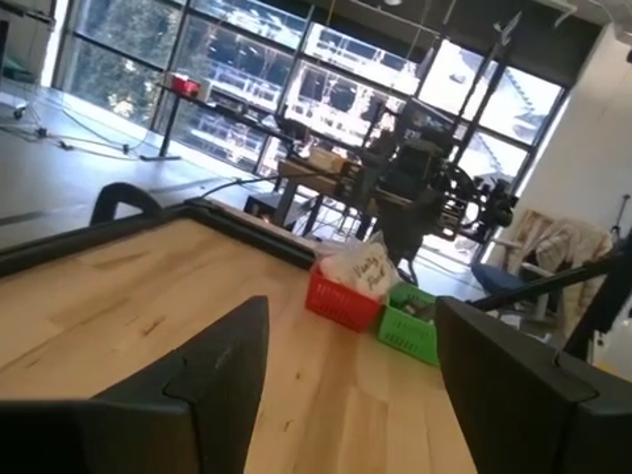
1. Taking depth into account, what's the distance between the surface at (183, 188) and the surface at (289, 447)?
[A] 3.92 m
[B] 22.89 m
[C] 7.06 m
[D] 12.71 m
A
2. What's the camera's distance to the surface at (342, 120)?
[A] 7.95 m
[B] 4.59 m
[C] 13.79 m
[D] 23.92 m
B
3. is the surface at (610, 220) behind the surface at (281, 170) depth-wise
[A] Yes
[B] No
A
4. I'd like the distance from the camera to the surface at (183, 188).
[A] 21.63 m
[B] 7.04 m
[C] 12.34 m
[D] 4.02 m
D
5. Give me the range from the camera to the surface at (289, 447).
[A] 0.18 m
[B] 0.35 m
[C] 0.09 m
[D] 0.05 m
B
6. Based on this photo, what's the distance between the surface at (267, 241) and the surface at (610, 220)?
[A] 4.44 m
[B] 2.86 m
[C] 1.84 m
A
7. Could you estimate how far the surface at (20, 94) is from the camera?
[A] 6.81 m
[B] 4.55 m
B
